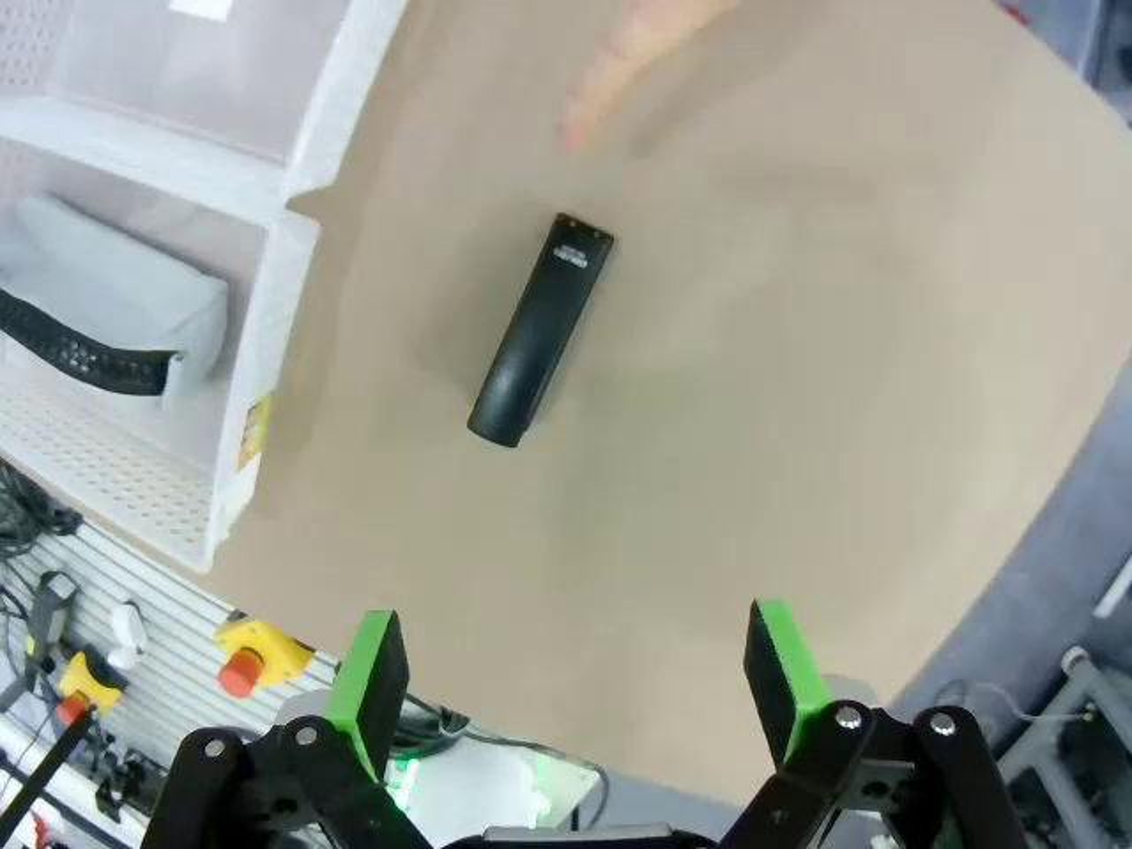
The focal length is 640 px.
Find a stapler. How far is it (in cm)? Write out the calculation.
Pixel: (540, 331)
Endpoints: (492, 443), (587, 224)
Size in the image = √((587 - 492)² + (443 - 224)²) = 239 px
Real size ≈ 11.6 cm
Distance = focal length · real size / size in the image = 640 · 11.6 / 239 = 31.1 cm
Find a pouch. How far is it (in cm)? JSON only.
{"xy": [107, 301], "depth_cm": 31.2}
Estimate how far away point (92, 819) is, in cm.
66.9
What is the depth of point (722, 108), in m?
0.291
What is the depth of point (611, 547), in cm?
38.7
